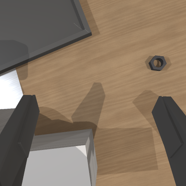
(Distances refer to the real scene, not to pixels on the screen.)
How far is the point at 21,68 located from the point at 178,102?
0.201m

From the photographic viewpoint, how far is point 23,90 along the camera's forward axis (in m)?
0.213

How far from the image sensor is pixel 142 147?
7.91 inches

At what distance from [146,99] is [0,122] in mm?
190

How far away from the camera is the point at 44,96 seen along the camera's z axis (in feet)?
0.692

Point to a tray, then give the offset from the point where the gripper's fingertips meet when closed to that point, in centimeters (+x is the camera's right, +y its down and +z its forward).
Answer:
(15, 33), offset (-10.4, -8.5, 9.5)

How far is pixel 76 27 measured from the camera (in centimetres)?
20.7

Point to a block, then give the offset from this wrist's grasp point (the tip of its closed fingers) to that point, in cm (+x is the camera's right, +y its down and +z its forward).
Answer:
(53,160), offset (-3.6, 4.9, 1.9)

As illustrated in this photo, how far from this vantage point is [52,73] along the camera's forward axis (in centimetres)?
21.1

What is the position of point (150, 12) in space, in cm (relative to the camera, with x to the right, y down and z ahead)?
(7.0, -9.8, 20.4)

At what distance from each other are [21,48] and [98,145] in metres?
0.159

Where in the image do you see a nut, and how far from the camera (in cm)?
[161, 61], 19.7 cm

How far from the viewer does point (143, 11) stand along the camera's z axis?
20.5 centimetres

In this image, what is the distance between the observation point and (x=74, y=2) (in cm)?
20.0

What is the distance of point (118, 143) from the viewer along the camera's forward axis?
0.666 feet

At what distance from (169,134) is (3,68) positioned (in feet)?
0.651

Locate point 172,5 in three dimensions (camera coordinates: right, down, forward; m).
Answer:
(0.095, -0.106, 0.203)
